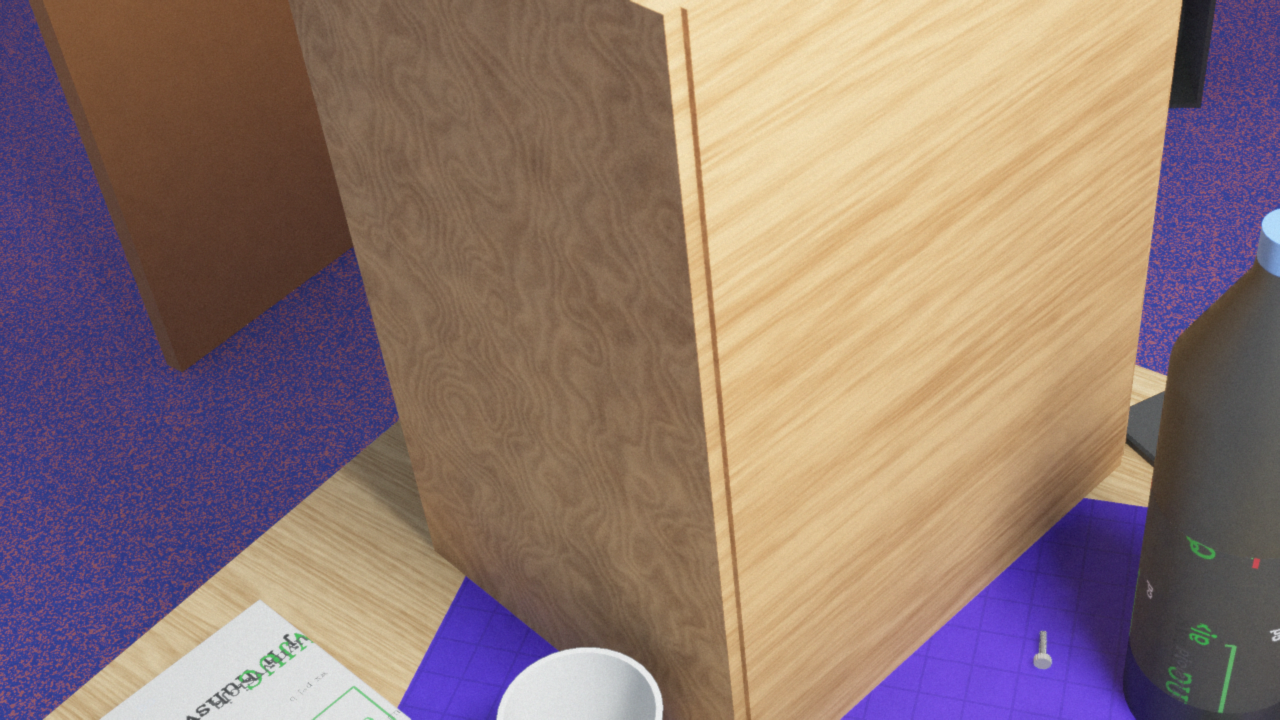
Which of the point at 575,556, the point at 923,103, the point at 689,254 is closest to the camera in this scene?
the point at 689,254

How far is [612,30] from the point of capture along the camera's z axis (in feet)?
1.92

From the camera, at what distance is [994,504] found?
911mm

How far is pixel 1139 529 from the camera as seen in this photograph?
97.4cm

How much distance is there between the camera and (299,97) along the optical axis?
2291 mm

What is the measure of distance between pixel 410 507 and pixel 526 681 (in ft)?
0.83

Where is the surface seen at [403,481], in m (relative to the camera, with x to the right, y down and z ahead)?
(-0.156, 0.080, 1.070)

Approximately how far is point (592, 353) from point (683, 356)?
0.230 feet

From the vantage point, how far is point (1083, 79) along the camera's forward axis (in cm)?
77.5

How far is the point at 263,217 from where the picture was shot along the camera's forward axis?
2314mm

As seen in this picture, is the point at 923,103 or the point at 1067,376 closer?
the point at 923,103

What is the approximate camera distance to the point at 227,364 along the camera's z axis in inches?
90.54

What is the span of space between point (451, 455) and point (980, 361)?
0.979 feet

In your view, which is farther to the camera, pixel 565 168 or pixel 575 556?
pixel 575 556

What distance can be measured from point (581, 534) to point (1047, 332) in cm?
27.0

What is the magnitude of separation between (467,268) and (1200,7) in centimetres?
203.7

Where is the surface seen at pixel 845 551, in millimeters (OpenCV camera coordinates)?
(103, 96, 811)

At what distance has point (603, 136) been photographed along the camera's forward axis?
24.69 inches

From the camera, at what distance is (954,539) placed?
2.933 ft

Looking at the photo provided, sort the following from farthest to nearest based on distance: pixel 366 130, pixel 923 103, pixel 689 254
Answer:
pixel 366 130, pixel 923 103, pixel 689 254

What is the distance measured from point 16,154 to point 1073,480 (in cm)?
230.3

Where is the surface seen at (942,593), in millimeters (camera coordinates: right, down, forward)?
(170, 131, 913)
